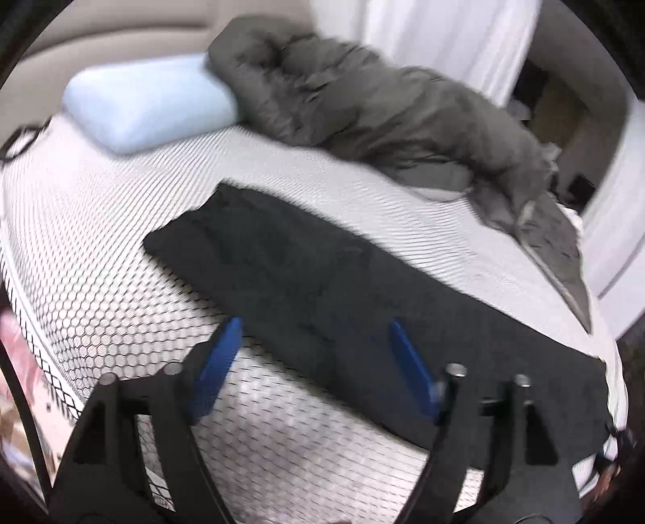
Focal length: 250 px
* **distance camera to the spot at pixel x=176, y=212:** 29 cm
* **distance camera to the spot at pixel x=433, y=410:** 6 cm
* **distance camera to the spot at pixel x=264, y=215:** 29 cm
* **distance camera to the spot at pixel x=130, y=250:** 23 cm
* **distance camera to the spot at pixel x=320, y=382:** 20 cm
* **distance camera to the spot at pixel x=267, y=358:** 20 cm
